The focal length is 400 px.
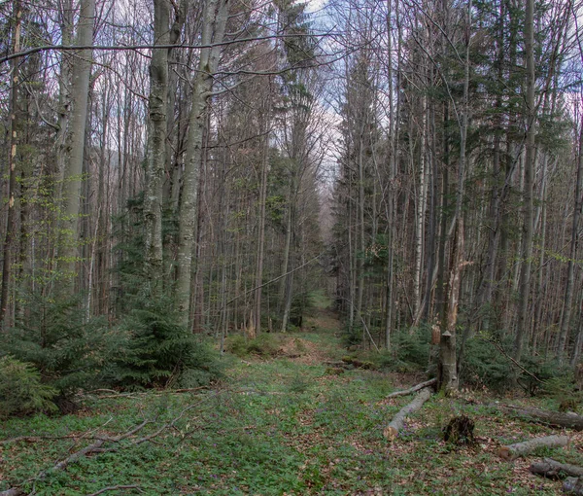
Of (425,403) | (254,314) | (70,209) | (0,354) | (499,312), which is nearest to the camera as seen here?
(0,354)

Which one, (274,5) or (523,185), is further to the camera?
(523,185)

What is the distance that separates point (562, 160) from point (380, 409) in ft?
64.2

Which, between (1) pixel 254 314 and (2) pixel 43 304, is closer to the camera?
(2) pixel 43 304

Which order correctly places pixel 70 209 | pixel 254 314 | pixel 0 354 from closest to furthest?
pixel 0 354 → pixel 70 209 → pixel 254 314

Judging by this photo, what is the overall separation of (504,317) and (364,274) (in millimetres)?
5588

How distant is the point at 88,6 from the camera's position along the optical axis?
891cm

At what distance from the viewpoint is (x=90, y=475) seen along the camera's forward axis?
354 centimetres

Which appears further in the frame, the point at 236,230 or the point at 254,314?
the point at 254,314

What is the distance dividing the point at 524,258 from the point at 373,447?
7.22 m

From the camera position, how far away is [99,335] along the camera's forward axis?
5.43 m

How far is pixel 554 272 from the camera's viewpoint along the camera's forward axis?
20.5 meters

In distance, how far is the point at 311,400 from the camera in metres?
7.29

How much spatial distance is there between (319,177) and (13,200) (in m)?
20.2

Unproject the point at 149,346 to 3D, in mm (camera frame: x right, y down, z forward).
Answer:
(-2503, 1734, 7074)

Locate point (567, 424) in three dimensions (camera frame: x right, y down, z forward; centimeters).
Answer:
(400, 255, 583)

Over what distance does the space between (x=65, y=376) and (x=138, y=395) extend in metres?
1.68

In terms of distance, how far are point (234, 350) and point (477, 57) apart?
41.4 ft

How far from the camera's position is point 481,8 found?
11.2m

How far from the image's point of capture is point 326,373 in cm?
1171

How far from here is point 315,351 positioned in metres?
18.3

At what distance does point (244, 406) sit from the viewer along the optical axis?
6312mm

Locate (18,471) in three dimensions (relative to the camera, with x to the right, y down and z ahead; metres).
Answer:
(-2.32, 1.90, 3.42)
